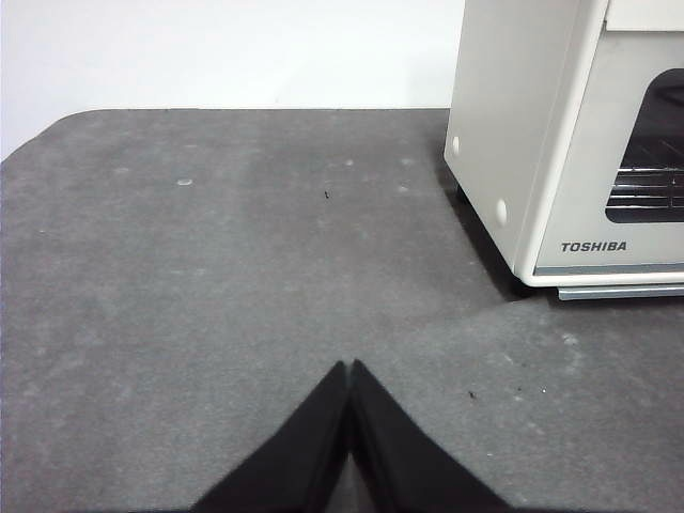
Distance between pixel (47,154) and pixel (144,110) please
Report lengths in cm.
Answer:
Roughly 17.2 cm.
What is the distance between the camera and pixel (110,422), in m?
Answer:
Roughly 0.251 m.
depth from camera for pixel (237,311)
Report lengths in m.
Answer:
Roughly 0.325 m.
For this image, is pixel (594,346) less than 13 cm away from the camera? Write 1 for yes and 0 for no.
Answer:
0
